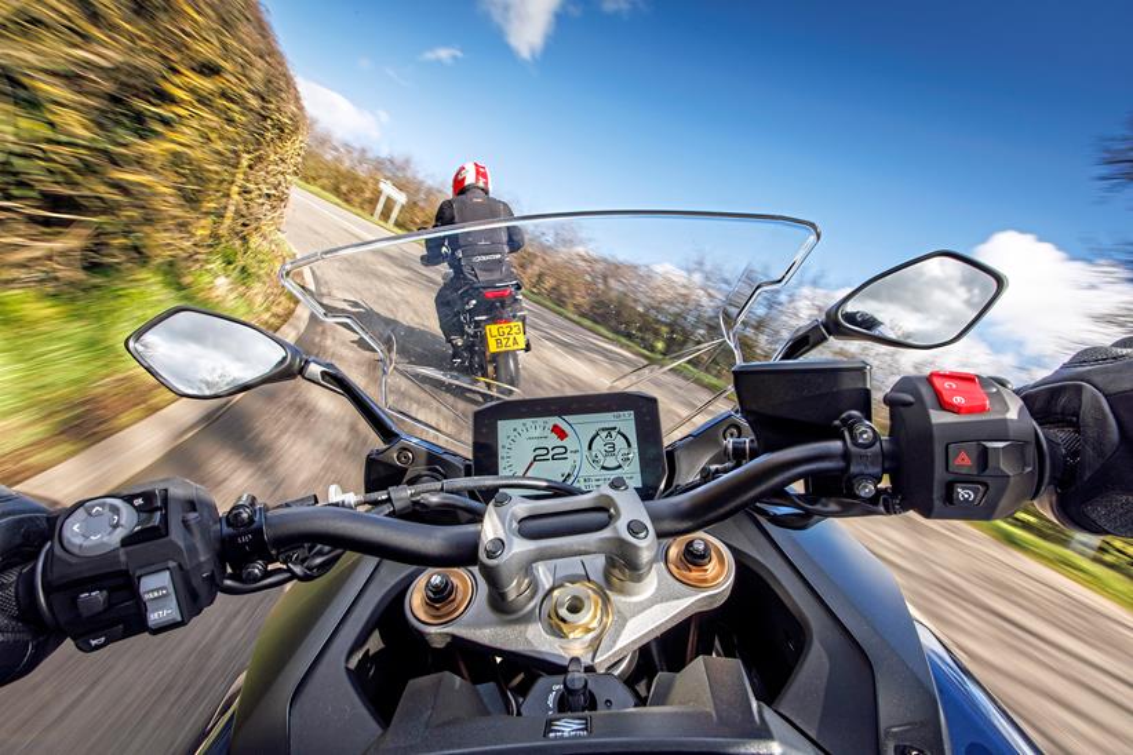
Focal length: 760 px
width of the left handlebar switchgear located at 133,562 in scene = 8.0 centimeters
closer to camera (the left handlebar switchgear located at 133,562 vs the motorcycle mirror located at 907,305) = the left handlebar switchgear
